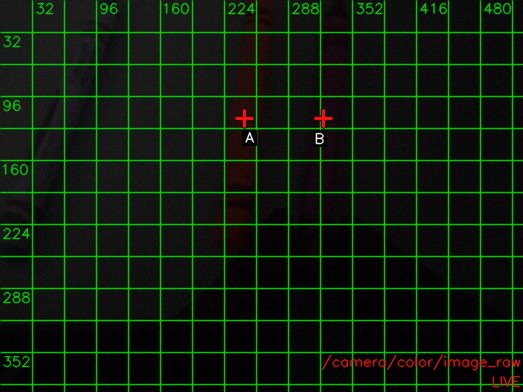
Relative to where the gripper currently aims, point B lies 0 cm right and 3 cm up.
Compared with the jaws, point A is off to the left.
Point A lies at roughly 11 cm from the camera.
